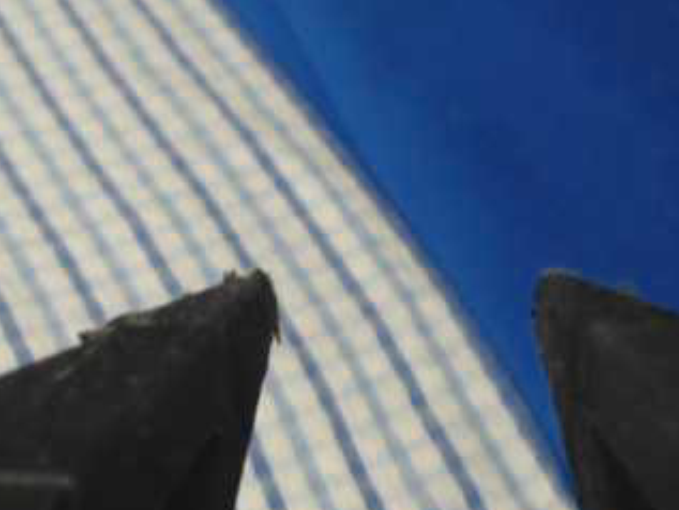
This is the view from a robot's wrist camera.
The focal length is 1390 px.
i need the depth for the surface at 673,65
a. 109.1 cm
b. 55.8 cm
Answer: b
Please tell me the depth of the surface at 401,198 as seen from the camera.
a. 34.8 cm
b. 49.9 cm
c. 102.3 cm
d. 71.5 cm
Answer: b
Tell me if the surface at 455,206 is beyond 100 cm from the camera.
a. No
b. Yes
Answer: a
How far does the surface at 465,198 lie from the point of view of this shot?
a. 88.0 cm
b. 50.1 cm
Answer: b
the depth at the surface at 144,159?
a. 92.3 cm
b. 50.5 cm
c. 168.6 cm
Answer: b
What's the distance from my viewpoint to the surface at 298,273?
a. 47.3 cm
b. 32.3 cm
Answer: a
